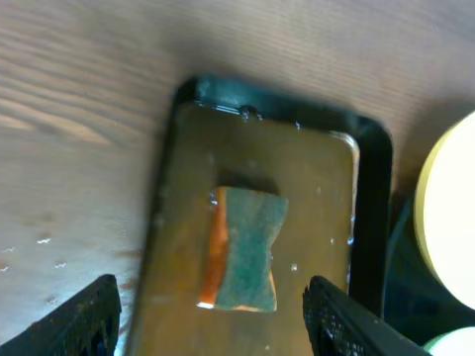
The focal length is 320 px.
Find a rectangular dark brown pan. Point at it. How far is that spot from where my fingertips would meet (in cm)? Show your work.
Where the fingertips would meet: pixel (209, 292), depth ≈ 9.5 cm
Rectangular dark brown pan: pixel (259, 139), depth ≈ 28.4 cm
Ahead = object depth - fingertip depth = 28.4 - 9.5 = 18.9 cm
Right of the fingertips ≈ 4.3 cm
Down from the fingertips ≈ -6.8 cm
Straight-line distance = √(ahead² + right² + down²) = √(18.9² + 4.3² + (-6.8)²) = 20.5 cm
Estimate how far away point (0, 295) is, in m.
0.230
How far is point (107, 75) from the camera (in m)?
0.270
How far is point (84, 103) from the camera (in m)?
0.262
